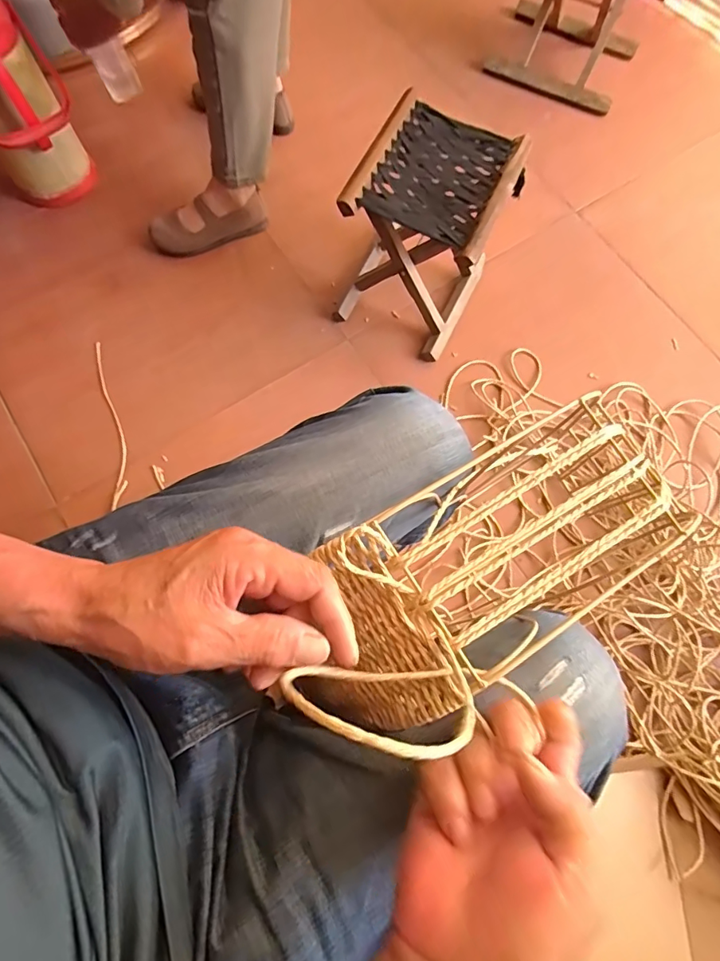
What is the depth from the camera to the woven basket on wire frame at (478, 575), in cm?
31.5
